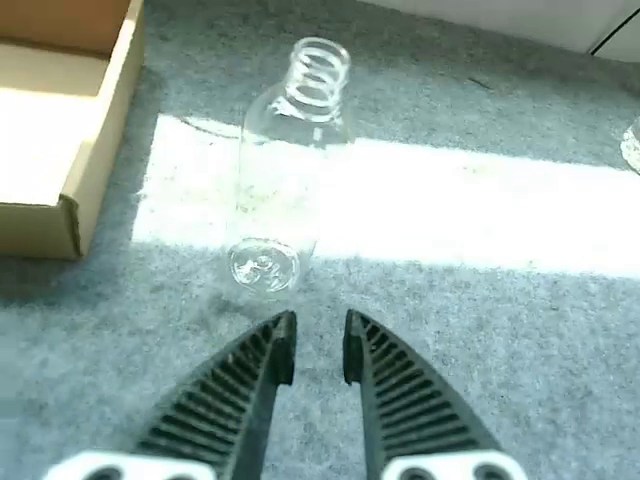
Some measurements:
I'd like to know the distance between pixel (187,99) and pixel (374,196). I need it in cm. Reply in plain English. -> Looks like 12.6 cm.
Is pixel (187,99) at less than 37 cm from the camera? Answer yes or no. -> Yes
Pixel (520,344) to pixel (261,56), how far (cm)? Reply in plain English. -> It comes to 24.6 cm.
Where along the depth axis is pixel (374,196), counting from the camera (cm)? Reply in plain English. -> 26.4 cm from the camera.
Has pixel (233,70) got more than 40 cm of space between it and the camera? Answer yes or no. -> No
